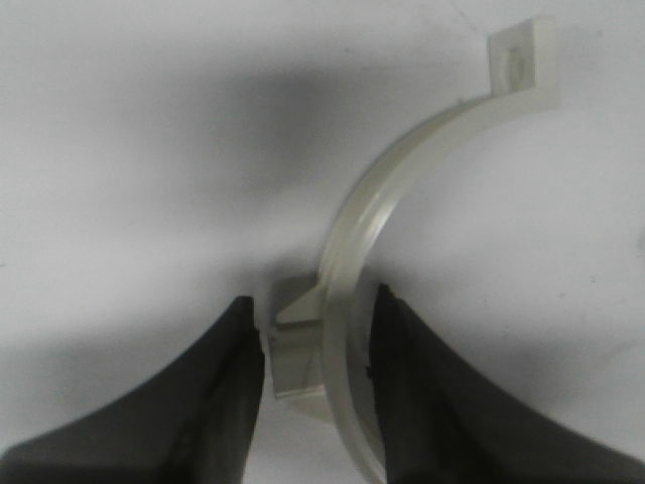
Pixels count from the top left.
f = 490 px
Question: Give the 3D distance separating pixel (255, 103) and pixel (621, 175). [mm]
Answer: Somewhere around 106 mm.

Question: How far does the camera sit from pixel (293, 139) (mm)?
Answer: 128 mm, roughly.

Question: Can you tell if pixel (247, 318) is closer to the camera than pixel (621, 175)?
Answer: Yes

